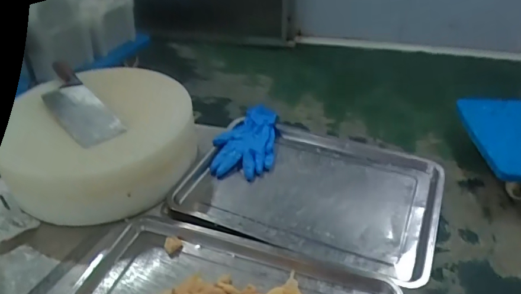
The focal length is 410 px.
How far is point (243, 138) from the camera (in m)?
0.964
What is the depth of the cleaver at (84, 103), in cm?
85.9
